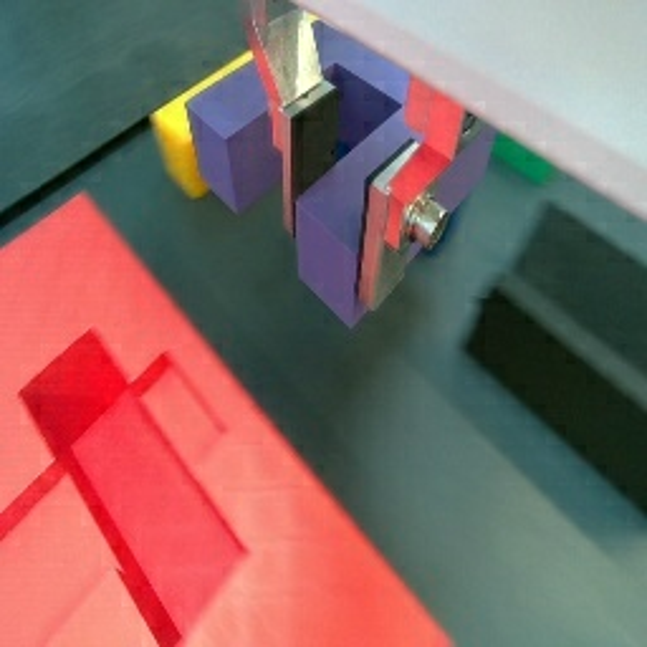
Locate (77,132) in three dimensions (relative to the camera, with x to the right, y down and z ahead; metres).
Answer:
(-0.177, -0.108, 0.291)

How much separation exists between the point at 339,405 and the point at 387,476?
1.51 inches

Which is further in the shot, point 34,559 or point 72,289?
point 72,289

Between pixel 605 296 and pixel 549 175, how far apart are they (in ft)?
0.351

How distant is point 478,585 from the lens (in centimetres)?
18.4

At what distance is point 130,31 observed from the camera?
1.007ft

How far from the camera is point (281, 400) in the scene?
8.73 inches

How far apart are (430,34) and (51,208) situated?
11.90 inches

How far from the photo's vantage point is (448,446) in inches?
8.38

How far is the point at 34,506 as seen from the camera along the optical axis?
0.496 feet

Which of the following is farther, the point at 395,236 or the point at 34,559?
the point at 34,559

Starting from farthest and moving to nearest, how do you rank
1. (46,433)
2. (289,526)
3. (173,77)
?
(173,77), (46,433), (289,526)

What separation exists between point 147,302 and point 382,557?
0.467 ft

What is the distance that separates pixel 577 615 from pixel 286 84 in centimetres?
21.1

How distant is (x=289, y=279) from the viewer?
10.19 inches

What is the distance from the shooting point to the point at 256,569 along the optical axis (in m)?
0.135

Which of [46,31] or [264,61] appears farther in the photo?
[46,31]

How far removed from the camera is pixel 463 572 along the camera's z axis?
0.186 metres

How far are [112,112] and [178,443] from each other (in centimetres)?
23.6

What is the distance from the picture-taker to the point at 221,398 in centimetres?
16.2

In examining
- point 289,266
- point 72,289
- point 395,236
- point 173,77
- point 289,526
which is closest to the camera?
point 395,236

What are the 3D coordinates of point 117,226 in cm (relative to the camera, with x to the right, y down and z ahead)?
(-13.9, -5.3, 27.6)

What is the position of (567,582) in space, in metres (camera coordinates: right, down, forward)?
(0.119, 0.091, 0.185)
